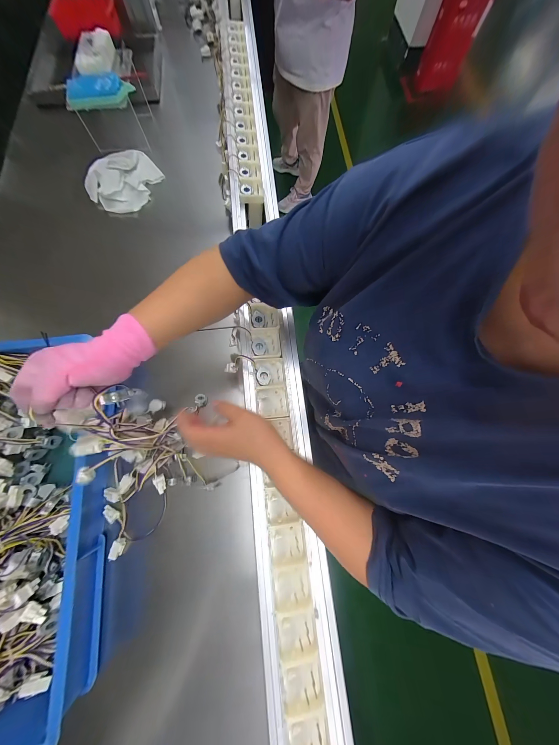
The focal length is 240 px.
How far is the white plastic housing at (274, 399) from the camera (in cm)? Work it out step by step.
Endpoints: (273, 385), (273, 418)
Physical size ≈ 5.4 cm
Apparent size = 418 − 385 = 33 px
Distance from the camera = focal length × physical size / apparent size = 240 × 5.4 / 33 = 39.3 cm
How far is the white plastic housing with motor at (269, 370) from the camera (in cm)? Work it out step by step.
Endpoints: (254, 372), (283, 372)
Physical size ≈ 4.8 cm
Apparent size = 283 − 254 = 29 px
Distance from the camera = focal length × physical size / apparent size = 240 × 4.8 / 29 = 39.7 cm
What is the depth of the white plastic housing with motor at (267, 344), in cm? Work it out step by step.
Endpoints: (251, 342), (280, 342)
Physical size ≈ 5.1 cm
Apparent size = 280 − 251 = 29 px
Distance from the camera = focal length × physical size / apparent size = 240 × 5.1 / 29 = 42.2 cm
